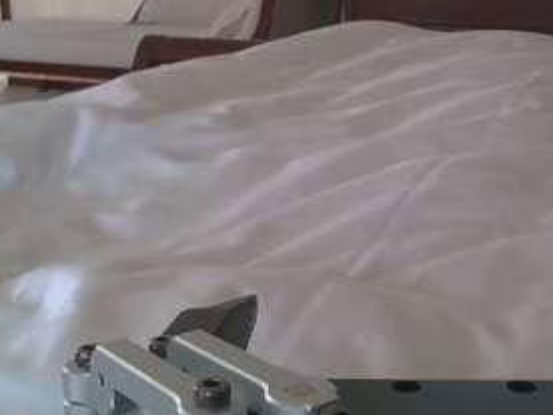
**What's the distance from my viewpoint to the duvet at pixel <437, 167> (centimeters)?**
60.1 cm

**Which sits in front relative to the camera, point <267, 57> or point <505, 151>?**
point <505, 151>

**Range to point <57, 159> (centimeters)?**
69.4 cm

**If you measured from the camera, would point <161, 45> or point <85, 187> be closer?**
point <85, 187>

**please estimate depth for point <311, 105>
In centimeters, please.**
87.4 cm

